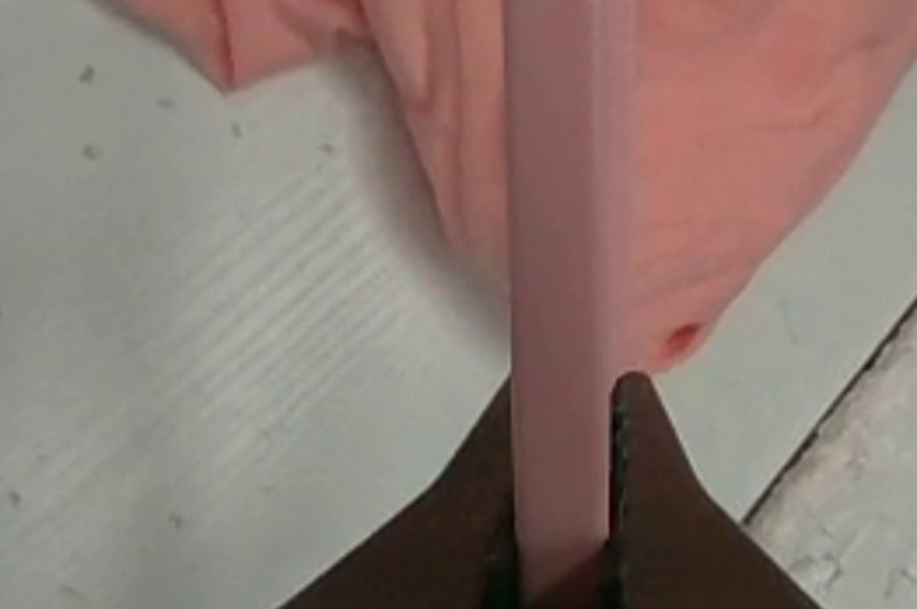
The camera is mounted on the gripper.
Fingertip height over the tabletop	157 millimeters
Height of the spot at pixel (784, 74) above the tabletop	27 millimeters
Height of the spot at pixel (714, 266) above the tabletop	24 millimeters
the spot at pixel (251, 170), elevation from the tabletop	0 millimeters
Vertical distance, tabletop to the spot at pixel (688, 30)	31 millimeters
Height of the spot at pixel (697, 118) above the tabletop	25 millimeters
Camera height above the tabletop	287 millimeters
